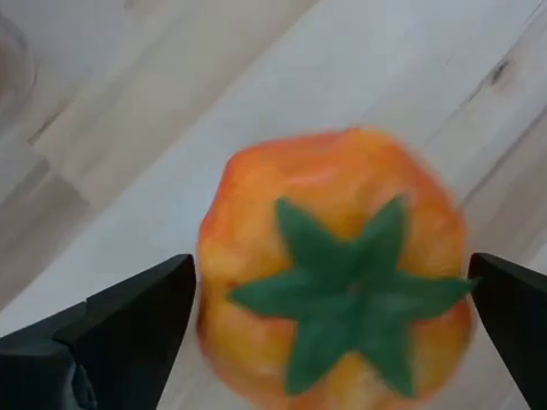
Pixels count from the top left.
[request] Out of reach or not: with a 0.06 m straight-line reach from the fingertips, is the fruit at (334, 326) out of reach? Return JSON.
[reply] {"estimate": false}
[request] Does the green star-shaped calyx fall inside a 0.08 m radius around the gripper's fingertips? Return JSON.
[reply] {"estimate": true}
